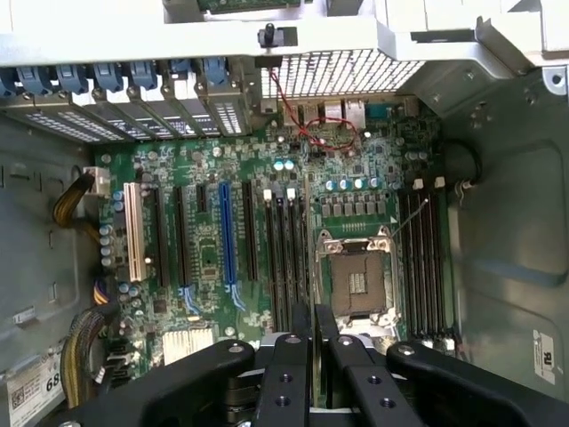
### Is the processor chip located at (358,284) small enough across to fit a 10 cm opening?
yes

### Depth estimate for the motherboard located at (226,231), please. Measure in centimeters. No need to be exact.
approx. 31 cm

